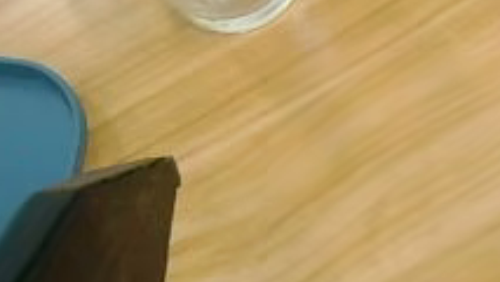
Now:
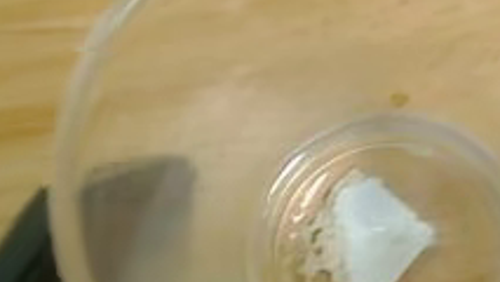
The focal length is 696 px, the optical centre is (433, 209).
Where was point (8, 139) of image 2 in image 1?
out of view
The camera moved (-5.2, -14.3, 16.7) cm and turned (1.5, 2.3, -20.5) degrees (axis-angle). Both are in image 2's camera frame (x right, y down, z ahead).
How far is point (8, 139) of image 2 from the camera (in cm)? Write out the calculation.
Same point in image 1: out of view, so can't triangulate
Estimated depth ≈ 15.7 cm
